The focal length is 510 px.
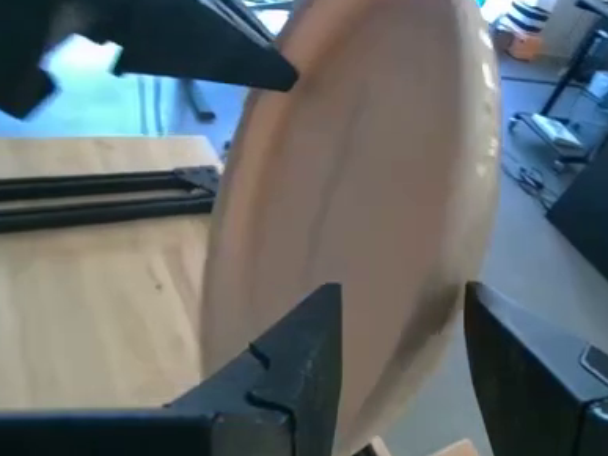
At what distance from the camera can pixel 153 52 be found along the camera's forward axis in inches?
8.81

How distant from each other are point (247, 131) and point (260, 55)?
0.147 ft

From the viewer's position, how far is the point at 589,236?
2625mm

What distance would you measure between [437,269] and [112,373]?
1.610 feet

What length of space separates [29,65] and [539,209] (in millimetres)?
3129

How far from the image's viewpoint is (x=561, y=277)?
8.006 feet

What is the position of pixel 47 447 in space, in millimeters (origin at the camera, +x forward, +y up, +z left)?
(37, -15, 18)

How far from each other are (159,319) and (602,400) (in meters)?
0.569

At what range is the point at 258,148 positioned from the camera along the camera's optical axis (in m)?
0.265

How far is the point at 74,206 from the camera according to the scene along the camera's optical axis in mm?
663

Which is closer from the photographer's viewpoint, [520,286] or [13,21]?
[13,21]

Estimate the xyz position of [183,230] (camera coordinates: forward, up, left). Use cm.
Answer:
(70.2, -0.3, 15.9)

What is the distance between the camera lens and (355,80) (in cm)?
20.4

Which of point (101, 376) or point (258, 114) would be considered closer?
point (258, 114)

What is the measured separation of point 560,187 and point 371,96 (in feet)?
11.228

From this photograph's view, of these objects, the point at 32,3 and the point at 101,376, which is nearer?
the point at 32,3

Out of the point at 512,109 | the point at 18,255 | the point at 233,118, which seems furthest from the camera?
the point at 512,109

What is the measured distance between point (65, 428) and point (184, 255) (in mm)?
647

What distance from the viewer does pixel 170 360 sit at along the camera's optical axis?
0.554m

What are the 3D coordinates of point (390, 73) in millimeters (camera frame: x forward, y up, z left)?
(180, 56, -31)

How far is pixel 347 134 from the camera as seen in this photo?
20.4 cm

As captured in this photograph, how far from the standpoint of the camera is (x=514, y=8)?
16.348 feet

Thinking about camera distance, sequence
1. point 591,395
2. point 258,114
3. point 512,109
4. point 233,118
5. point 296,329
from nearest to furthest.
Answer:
point 591,395 < point 296,329 < point 258,114 < point 233,118 < point 512,109
